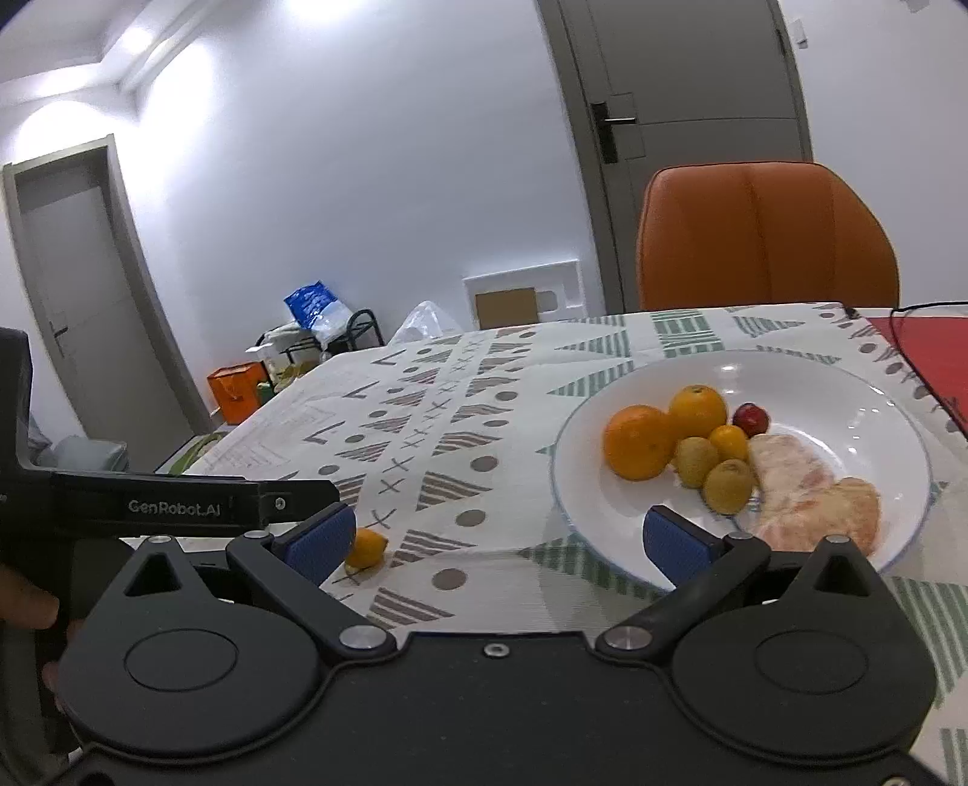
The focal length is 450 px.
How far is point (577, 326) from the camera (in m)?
0.484
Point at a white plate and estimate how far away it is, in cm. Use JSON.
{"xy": [852, 424], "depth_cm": 20.2}
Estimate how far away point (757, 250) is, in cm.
62.5
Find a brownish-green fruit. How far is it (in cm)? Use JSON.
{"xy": [727, 490], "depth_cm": 19.7}
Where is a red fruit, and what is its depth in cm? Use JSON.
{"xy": [751, 418], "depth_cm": 23.6}
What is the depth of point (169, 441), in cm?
222.1
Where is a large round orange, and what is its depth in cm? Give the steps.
Location: (640, 435)
Edge pixels: (639, 405), (639, 480)
Size in the image = 480 − 405 = 75 px
Actual size ≈ 4.1 cm
Depth = focal length × actual size ÷ size in the image = 450 × 4.1 ÷ 75 = 24.6 cm
